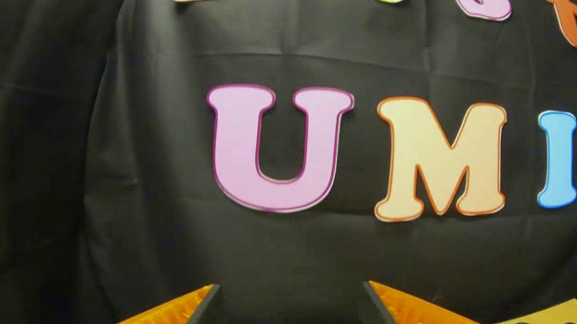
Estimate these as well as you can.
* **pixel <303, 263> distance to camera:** 587 millimeters.
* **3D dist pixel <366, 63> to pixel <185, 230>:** 553 millimeters.
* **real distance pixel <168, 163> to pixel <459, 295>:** 773 millimeters.
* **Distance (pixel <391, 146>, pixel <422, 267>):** 317 millimeters.
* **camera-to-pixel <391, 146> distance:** 542 millimeters.
